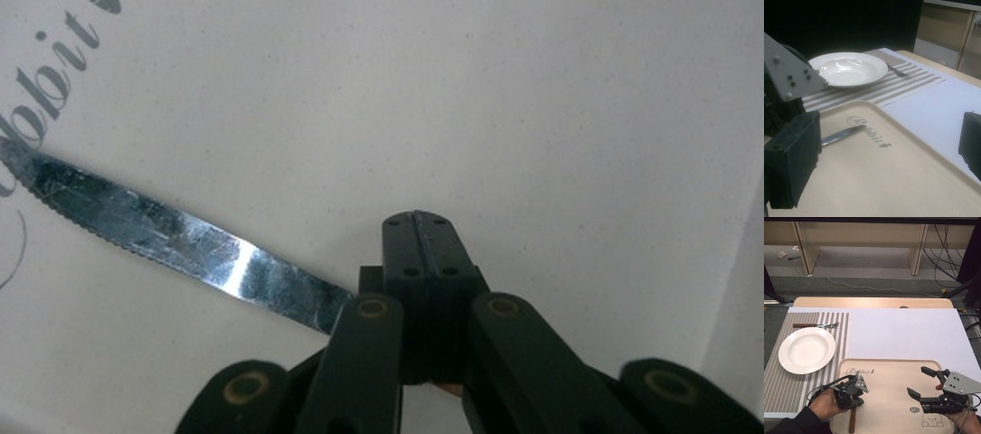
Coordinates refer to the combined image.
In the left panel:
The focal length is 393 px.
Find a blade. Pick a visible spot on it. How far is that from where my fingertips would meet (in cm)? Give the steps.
Where the fingertips would meet: pixel (415, 243), depth: about 11.4 cm
Blade: pixel (170, 243), depth: about 11.2 cm
Forward = object depth - fingertip depth = 11.2 - 11.4 = -0.2 cm
Right of the fingertips: about -7.1 cm
Down from the fingertips: about 0.0 cm
Total distance = sqrt(forward^2 + right^2 + down^2) = sqrt((-0.2)^2 + (-7.1)^2 + 0.0^2) = 7.1 cm
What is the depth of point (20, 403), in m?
0.106
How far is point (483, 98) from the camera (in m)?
0.121
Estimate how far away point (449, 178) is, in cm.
11.8
